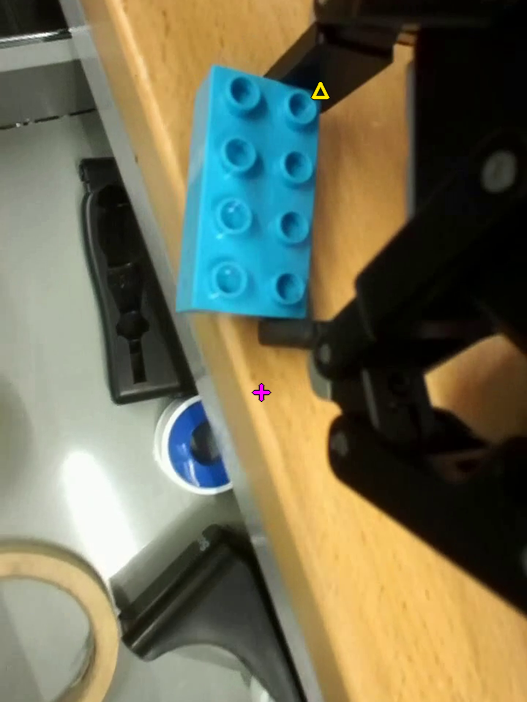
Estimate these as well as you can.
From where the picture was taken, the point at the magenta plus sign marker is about 16.6 cm away.
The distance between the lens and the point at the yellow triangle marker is 14.7 cm.
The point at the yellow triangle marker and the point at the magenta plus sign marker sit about 9.0 cm from each other.
